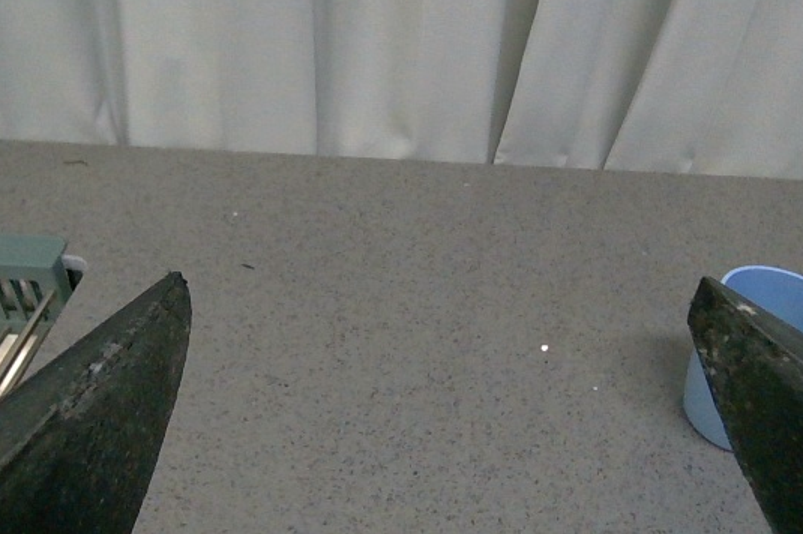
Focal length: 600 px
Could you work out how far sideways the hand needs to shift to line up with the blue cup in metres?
right 0.249 m
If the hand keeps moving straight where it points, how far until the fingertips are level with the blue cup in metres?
0.213 m
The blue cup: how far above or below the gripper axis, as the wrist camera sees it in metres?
down 0.183 m
